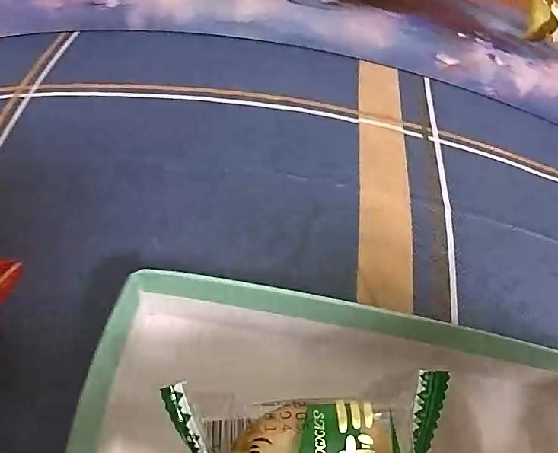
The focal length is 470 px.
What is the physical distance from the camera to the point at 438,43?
248 mm

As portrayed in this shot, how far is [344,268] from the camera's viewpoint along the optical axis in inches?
7.70

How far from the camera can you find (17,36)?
253mm

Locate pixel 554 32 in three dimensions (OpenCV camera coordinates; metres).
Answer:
(0.150, -0.123, 0.219)

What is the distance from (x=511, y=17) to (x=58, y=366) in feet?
0.914

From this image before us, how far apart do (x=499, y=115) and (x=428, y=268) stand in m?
0.140

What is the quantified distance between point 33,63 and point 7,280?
16.8 centimetres

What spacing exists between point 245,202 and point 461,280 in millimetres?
104

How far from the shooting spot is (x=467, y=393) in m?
0.169

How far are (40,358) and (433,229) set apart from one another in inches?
7.12

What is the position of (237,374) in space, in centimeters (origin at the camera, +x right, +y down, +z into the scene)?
(-1.5, 5.2, 15.9)

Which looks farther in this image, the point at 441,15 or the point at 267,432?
the point at 441,15

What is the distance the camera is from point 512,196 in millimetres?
242

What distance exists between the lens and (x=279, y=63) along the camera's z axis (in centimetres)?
26.2

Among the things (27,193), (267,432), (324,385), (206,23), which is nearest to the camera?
(267,432)

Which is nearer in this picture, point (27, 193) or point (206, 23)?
point (27, 193)

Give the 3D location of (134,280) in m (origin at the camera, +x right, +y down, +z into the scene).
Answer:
(-0.054, 0.018, 0.169)

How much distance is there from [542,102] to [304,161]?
0.159 meters

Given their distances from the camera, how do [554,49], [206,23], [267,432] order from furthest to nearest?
[206,23] → [554,49] → [267,432]

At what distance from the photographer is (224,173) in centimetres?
21.2

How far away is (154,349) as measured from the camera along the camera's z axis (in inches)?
6.23

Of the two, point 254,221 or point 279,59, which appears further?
point 279,59

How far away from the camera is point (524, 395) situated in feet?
0.566
